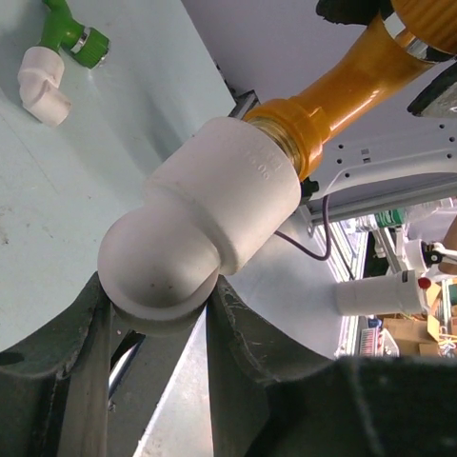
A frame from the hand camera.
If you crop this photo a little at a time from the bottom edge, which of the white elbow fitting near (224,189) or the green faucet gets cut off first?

the white elbow fitting

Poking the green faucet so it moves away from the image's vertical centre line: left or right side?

right

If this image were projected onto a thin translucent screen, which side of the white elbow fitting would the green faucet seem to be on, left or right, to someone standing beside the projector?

left

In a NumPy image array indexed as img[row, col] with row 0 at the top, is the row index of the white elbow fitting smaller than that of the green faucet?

no

